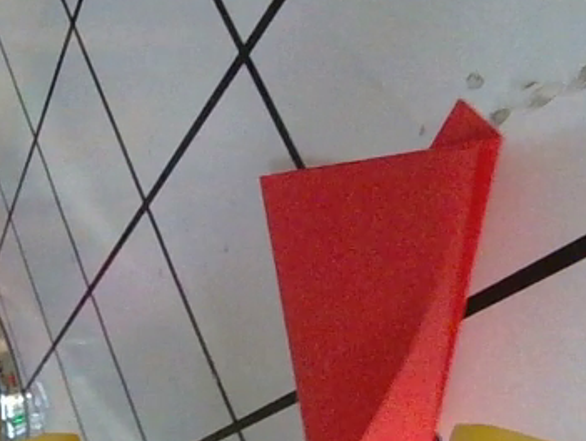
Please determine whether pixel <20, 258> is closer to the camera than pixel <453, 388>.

no

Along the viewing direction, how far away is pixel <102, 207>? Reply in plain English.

About 32.1cm.

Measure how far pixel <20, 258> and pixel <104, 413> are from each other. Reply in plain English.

14.6cm or so.

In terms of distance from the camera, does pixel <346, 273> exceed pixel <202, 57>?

no

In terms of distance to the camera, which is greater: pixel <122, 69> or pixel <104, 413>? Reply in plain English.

Pixel <104, 413>.

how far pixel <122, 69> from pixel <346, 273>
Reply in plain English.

Estimated: 14.9cm.

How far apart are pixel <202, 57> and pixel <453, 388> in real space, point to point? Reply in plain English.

Around 13.5cm, point to point.

